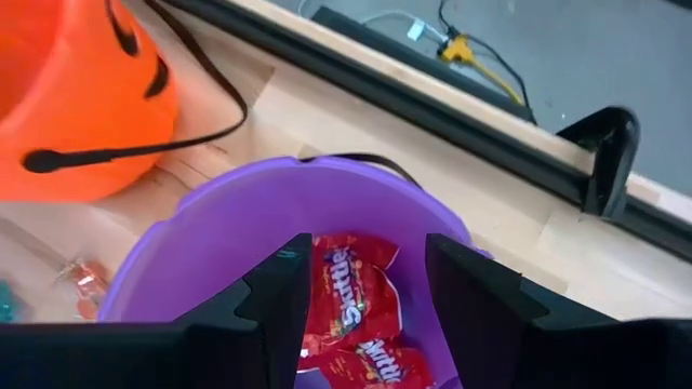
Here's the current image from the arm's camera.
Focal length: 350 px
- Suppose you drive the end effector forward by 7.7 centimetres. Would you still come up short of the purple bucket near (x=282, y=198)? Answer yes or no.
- no
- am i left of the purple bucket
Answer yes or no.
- no
